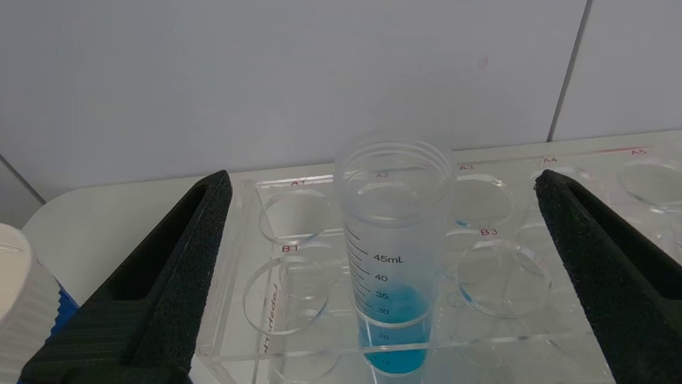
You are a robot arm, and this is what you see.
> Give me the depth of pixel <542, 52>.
Around 24.6 cm.
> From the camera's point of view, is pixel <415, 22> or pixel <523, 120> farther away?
Pixel <523, 120>.
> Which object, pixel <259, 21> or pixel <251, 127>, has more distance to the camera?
Pixel <251, 127>.
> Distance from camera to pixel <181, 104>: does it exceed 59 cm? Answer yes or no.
No.
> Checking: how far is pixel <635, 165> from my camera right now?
Around 27.5 cm.
